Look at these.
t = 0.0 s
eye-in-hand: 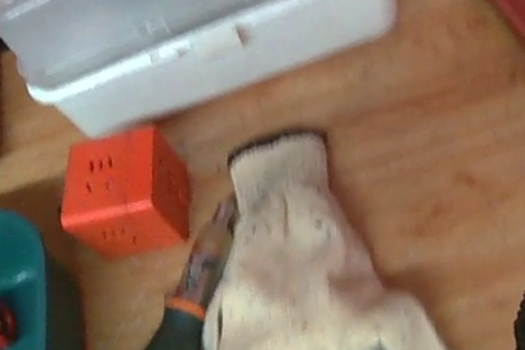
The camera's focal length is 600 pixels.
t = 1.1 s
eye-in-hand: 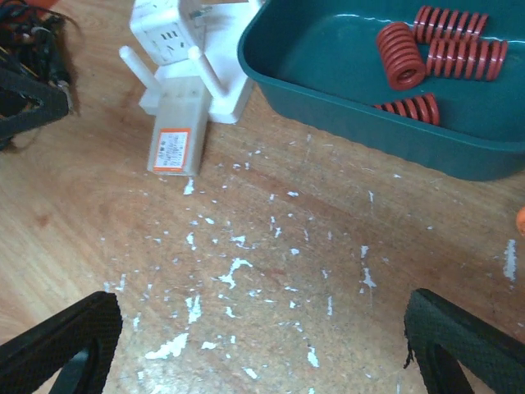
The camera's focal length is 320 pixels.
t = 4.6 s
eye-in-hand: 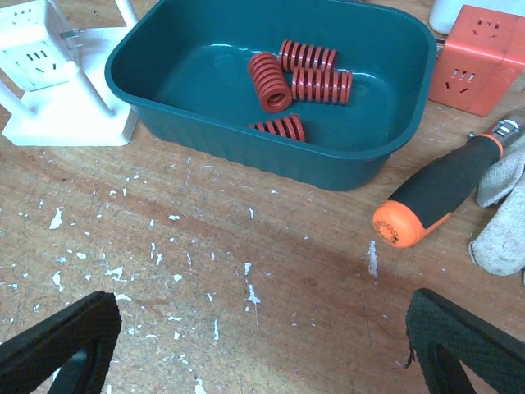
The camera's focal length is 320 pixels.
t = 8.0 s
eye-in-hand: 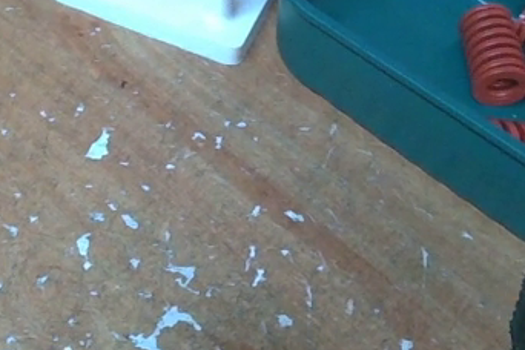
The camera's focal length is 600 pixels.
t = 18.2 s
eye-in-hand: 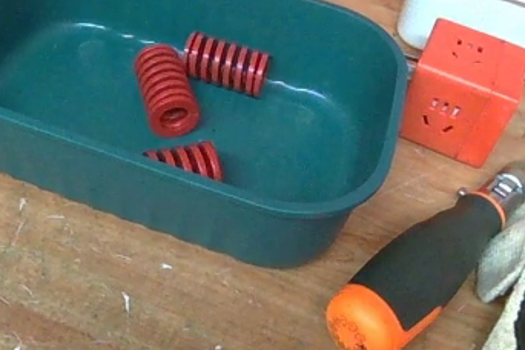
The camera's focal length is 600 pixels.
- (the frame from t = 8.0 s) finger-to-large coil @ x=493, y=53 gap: 26.8 cm.
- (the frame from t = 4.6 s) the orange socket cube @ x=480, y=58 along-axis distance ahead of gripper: 19.7 cm.
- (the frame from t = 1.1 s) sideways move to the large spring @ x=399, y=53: 11.0 cm to the right.
